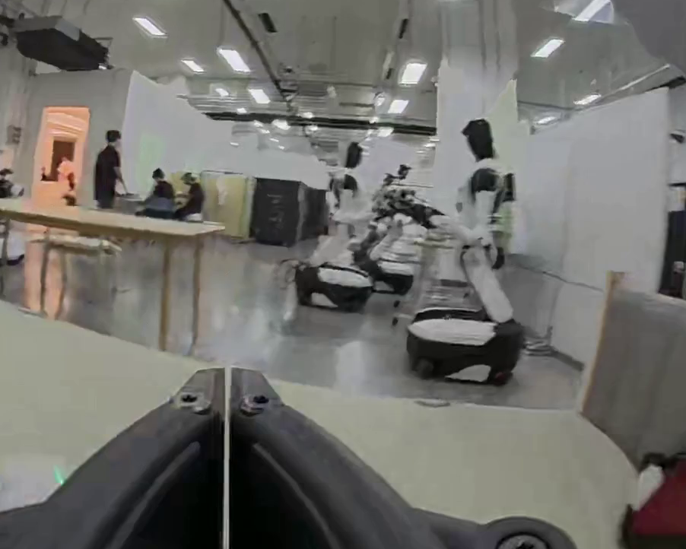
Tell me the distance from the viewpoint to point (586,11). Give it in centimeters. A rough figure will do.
620
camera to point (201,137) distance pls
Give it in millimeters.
8413
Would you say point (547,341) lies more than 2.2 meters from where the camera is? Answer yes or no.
yes
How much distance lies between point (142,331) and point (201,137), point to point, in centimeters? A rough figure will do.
683
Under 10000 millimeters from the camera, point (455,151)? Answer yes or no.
yes
